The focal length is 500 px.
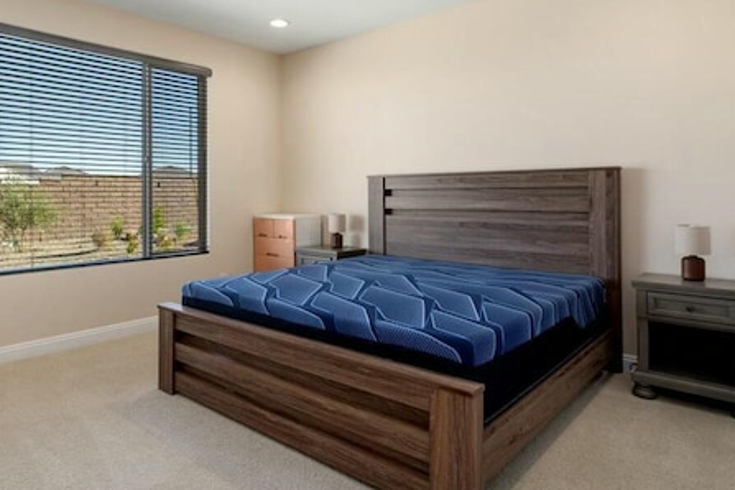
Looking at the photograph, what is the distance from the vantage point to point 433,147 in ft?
13.7

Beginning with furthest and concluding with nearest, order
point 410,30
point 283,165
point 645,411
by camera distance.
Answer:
point 283,165 → point 410,30 → point 645,411

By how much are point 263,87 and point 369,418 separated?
13.0ft

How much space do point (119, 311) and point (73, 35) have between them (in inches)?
85.8

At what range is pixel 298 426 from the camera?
7.26 ft

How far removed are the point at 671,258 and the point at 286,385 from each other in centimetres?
248

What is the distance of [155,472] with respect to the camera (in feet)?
6.62

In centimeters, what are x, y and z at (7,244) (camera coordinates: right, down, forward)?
(-251, 0, 319)

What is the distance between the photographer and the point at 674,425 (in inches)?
106

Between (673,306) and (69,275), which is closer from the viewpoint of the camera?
(673,306)

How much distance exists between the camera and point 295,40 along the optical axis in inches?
183

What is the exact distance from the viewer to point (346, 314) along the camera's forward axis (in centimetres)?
215

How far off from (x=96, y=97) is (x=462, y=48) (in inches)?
115

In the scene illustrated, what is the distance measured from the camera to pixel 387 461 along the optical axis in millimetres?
1951

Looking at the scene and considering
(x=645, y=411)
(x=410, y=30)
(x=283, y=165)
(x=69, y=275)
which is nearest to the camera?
(x=645, y=411)

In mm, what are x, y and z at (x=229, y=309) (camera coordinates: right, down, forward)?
(-744, 342, 2603)

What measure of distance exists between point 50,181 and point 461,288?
2978 mm

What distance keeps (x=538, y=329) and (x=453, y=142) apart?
2116 mm

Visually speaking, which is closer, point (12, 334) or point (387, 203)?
point (12, 334)

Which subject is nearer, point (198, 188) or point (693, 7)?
point (693, 7)

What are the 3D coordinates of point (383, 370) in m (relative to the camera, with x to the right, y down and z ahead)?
(0.05, 0.47, 1.92)

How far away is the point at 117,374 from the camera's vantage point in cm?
308

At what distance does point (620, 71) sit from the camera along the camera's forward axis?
3.33m
